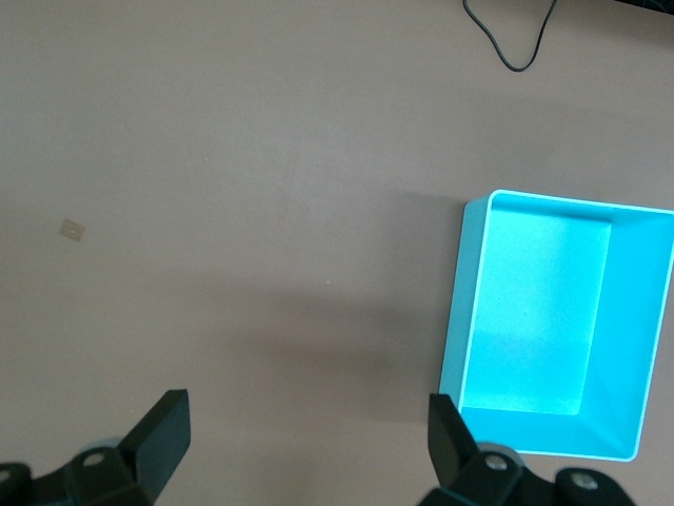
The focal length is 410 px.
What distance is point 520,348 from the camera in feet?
1.952

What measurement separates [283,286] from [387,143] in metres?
0.245

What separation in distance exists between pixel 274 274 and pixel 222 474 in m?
0.305

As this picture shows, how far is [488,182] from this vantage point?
1.897ft

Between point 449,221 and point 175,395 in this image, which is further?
point 449,221

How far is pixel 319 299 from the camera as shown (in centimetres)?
57.8

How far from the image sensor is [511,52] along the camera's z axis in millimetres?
565

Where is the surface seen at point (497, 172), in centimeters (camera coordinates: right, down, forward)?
(22.5, -11.7, 57.8)

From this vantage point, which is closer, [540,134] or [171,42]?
[171,42]

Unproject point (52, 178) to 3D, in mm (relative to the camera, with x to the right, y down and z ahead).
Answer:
(-387, -102, 543)

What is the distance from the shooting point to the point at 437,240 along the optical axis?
1.905 ft

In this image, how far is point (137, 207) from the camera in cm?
55.3

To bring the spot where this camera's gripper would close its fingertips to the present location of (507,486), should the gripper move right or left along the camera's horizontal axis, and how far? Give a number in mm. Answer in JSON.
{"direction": "right", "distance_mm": 51}

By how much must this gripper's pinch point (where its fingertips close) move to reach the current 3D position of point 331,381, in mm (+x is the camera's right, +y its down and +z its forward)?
(-1, 123, 425)

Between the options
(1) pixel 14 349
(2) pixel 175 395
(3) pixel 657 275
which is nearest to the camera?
(2) pixel 175 395

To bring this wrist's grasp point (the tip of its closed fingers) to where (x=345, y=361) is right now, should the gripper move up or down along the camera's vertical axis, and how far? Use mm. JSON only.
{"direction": "down", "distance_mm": 93}

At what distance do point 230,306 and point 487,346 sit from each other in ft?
1.226

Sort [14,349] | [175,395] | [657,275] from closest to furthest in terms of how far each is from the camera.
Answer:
[175,395]
[657,275]
[14,349]

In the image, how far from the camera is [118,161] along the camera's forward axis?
1.793ft

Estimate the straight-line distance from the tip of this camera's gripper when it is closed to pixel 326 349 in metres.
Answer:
0.428

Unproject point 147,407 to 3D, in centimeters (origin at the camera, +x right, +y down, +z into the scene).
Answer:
(-27.3, 21.8, 57.6)

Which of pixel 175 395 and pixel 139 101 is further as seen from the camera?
pixel 139 101

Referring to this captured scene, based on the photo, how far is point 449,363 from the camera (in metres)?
0.572

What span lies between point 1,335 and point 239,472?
38.2cm

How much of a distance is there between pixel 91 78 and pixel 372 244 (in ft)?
1.433

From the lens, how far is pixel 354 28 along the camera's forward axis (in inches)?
21.66

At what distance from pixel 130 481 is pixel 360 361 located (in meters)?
0.503
